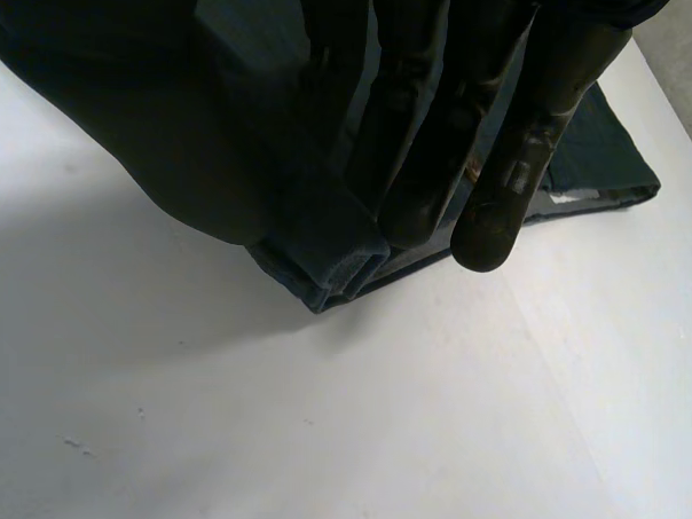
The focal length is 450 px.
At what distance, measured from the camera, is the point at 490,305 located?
0.745 ft

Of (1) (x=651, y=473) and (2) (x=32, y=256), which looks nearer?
(2) (x=32, y=256)

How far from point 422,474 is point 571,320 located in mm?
150

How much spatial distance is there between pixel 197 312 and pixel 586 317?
239mm

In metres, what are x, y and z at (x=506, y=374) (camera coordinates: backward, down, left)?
(-0.218, 0.055, -0.078)

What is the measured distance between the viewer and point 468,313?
216 mm

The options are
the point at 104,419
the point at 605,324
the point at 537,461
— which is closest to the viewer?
the point at 104,419

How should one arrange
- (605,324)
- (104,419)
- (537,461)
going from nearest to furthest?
(104,419) → (537,461) → (605,324)

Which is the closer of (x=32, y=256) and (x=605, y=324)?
(x=32, y=256)

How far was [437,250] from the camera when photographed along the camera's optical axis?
0.22 meters

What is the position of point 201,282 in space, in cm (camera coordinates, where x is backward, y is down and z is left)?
(-14.9, 0.8, 4.8)

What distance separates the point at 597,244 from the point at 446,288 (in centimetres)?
18.7

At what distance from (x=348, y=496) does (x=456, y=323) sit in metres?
0.09

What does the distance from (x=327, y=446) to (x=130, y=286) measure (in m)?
0.08

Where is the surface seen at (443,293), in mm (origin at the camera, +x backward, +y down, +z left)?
(-210, 16, -45)

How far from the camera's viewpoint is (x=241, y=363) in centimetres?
14.7

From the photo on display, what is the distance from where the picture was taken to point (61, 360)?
0.12 meters

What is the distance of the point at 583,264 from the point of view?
0.31 m

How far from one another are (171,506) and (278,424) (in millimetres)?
38

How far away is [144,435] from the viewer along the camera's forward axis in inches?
4.97

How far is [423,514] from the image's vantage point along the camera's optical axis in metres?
0.17

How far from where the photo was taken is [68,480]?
4.48 inches

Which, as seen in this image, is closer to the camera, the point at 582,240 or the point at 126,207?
the point at 126,207
